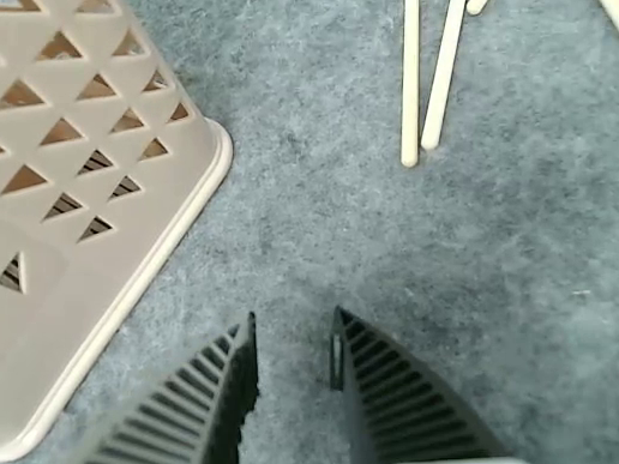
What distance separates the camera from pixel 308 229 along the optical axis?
17.5 cm

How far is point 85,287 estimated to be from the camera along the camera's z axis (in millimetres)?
162

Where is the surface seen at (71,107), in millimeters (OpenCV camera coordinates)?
(-59, -31, 136)

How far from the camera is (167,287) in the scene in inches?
7.10

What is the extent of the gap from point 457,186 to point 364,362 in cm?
8.0

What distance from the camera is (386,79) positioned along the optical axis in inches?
7.51

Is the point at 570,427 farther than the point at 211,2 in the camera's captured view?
No

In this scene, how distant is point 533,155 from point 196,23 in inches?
5.72

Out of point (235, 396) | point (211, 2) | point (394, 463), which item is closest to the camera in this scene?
point (394, 463)

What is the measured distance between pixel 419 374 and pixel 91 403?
115 mm

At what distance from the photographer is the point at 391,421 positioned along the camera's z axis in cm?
9.0

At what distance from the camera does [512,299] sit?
0.150 m

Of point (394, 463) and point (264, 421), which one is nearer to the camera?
point (394, 463)

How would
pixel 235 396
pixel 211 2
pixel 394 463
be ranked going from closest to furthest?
pixel 394 463 → pixel 235 396 → pixel 211 2

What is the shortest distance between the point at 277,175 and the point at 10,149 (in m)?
0.084

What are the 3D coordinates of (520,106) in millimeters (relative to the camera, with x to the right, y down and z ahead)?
(67, -40, 173)

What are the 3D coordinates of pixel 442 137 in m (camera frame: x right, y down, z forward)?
(0.043, -0.031, 0.176)

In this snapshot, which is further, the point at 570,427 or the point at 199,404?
the point at 570,427

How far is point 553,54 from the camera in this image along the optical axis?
7.02 inches

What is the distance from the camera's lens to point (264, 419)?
0.155 metres

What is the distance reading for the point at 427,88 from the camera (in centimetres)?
18.6

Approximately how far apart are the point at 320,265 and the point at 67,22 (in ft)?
0.309

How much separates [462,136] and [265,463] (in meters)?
0.116
